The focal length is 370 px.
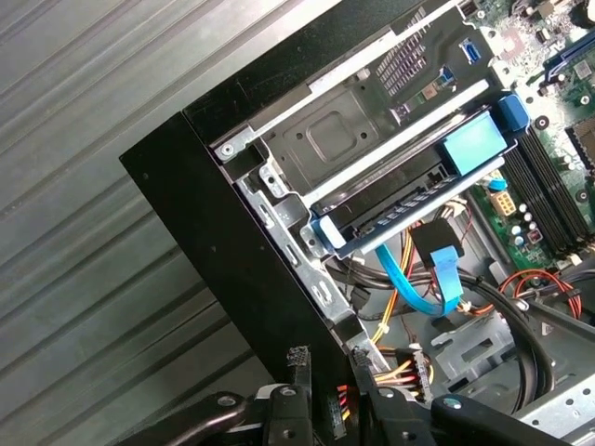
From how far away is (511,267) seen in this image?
0.34 metres

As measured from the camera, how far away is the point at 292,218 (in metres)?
0.19

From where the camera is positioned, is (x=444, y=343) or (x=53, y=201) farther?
(x=53, y=201)

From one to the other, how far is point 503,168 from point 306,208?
22.7 centimetres

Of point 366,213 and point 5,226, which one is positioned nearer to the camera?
point 366,213

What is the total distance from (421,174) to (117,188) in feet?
0.91

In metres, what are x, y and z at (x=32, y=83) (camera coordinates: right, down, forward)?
(-0.240, -0.131, 0.328)

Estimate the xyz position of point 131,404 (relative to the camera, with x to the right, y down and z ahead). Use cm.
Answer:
(-16.4, 17.5, 36.0)

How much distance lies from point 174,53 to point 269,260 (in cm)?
25.4

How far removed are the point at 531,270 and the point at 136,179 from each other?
32.0cm

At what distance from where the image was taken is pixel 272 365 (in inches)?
6.81

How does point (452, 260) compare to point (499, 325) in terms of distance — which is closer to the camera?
point (452, 260)

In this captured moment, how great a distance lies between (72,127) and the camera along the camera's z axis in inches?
13.11

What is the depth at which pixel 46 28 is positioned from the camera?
324mm

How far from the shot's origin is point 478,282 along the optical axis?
0.943 feet

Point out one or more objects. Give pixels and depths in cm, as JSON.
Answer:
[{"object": "computer case wall", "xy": [209, 233], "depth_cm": 16.6}, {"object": "motherboard", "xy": [558, 122], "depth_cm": 32.0}, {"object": "disk", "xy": [409, 207], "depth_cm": 18.9}]

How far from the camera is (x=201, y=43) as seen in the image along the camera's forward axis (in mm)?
327

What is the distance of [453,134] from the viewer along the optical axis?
0.18 metres
